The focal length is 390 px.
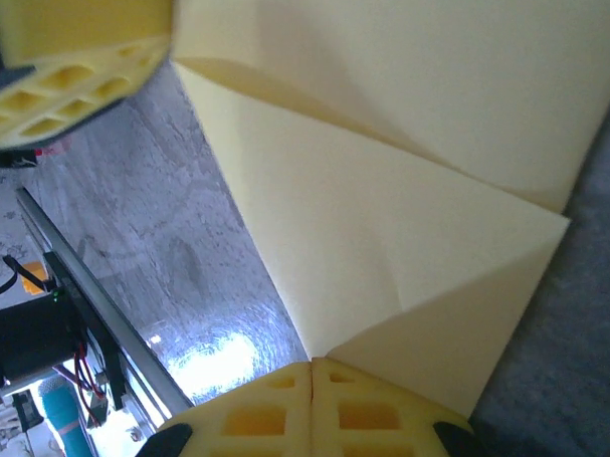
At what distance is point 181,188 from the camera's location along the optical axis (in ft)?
0.42

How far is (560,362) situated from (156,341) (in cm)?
18.9

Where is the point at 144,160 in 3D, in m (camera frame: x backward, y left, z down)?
(-0.147, 0.060, -0.026)

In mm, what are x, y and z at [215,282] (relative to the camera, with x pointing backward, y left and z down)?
(-127, 29, 18)

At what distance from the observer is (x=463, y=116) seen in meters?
0.05

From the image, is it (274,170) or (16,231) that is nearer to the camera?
(274,170)

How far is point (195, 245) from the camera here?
0.13 meters

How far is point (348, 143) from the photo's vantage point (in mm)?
68

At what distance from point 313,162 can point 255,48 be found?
0.03m

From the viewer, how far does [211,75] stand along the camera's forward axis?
95 millimetres

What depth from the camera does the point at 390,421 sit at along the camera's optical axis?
0.228 feet

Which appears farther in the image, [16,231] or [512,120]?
[16,231]

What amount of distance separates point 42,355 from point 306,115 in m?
0.36

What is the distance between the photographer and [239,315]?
4.72 inches

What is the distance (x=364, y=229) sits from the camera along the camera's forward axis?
0.07 meters

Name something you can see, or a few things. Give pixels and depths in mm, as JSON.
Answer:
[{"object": "sheet", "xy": [388, 192], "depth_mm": 64}]

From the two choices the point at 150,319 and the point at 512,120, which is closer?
the point at 512,120

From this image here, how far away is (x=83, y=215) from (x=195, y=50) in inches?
7.71
